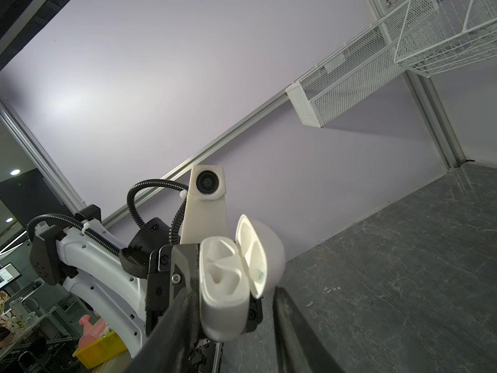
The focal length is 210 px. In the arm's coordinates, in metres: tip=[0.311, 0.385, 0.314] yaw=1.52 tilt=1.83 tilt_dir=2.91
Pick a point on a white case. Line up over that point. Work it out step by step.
White case: pixel (221, 300)
Going straight down, the gripper lands at: (232, 300)
Error right in the image ≈ 0.000 m
Error up in the image ≈ -0.008 m
Image right, in the arm's axes = (cos(yaw), sin(yaw)) = (cos(1.52), sin(1.52)) = (0.051, 0.999)
Image up, in the arm's axes = (-sin(yaw), cos(yaw)) = (-0.999, 0.051)
Move = error right × image right + error up × image up = 0.000 × (0.051, 0.999) + (-0.008) × (-0.999, 0.051) = (0.008, 0.000) m
Target = tip + move = (0.311, 0.385) + (0.008, 0.000) = (0.319, 0.385) m
Distance to move = √(0.008² + 0.000²) = 0.008 m
Lined up already (within 0.02 m)? 0.008 < 0.02, so yes
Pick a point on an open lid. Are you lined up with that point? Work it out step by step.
Open lid: pixel (257, 255)
Going straight down, the gripper lands at: (232, 300)
Error right in the image ≈ 0.020 m
Error up in the image ≈ 0.003 m
Image right, in the arm's axes = (cos(yaw), sin(yaw)) = (cos(1.52), sin(1.52)) = (0.051, 0.999)
Image up, in the arm's axes = (-sin(yaw), cos(yaw)) = (-0.999, 0.051)
Move = error right × image right + error up × image up = 0.020 × (0.051, 0.999) + 0.003 × (-0.999, 0.051) = (-0.002, 0.020) m
Target = tip + move = (0.311, 0.385) + (-0.002, 0.020) = (0.309, 0.405) m
Distance to move = √((-0.002)² + 0.020²) = 0.02010 m
Lined up (within 0.02 m)? 0.02010 ≥ 0.02, so no
